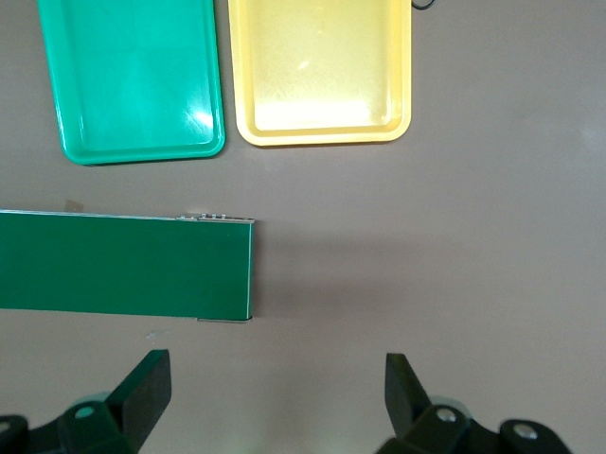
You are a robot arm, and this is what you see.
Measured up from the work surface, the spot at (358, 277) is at 0.000 m.
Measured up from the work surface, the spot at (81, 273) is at 0.068 m.
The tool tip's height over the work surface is 0.446 m.
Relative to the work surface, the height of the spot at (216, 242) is 0.066 m.
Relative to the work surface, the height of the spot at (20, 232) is 0.068 m.
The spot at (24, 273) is 0.068 m above the work surface.
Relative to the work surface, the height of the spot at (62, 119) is 0.021 m.
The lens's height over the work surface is 0.598 m.
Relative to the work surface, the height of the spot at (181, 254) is 0.067 m.
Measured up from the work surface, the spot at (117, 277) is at 0.068 m.
